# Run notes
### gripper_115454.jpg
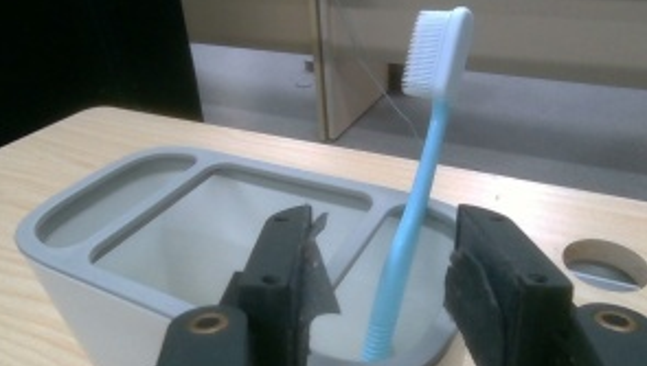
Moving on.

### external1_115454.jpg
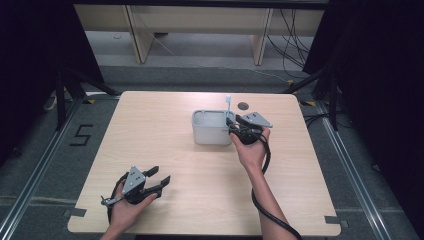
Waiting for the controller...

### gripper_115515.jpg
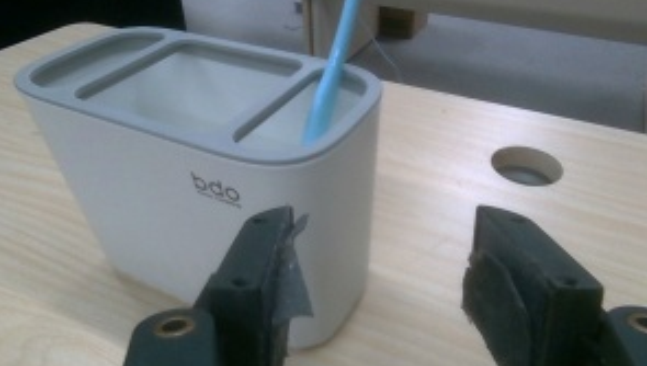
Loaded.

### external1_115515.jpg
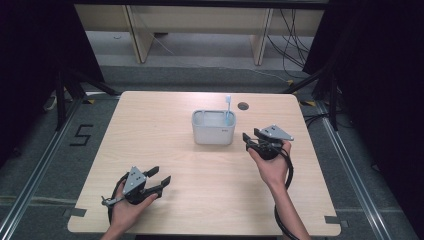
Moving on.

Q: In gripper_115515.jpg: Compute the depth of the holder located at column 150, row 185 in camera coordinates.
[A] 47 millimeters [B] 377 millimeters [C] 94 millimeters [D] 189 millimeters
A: D
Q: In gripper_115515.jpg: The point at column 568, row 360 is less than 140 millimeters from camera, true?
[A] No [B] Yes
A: B
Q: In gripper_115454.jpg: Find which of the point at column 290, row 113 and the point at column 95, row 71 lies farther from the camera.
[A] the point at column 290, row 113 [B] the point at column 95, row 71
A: A
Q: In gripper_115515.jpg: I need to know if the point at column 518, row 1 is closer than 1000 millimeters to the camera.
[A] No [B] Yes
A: A
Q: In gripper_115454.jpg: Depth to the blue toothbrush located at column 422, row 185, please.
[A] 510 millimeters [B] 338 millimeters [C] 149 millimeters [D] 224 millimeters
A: C
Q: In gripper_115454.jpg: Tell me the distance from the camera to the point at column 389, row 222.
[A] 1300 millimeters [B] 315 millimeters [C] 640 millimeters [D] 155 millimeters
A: D
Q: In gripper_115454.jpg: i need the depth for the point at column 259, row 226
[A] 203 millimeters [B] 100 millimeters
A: A
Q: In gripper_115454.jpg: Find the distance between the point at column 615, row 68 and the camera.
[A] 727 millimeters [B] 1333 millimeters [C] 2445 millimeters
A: B
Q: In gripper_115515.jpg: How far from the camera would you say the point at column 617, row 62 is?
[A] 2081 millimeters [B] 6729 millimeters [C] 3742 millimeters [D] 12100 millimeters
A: A
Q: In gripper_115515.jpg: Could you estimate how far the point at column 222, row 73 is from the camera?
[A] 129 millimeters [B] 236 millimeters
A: B
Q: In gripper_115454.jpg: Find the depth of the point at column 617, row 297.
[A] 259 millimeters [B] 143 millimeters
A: A
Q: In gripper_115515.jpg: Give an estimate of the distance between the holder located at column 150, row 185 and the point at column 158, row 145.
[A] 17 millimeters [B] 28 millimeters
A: B
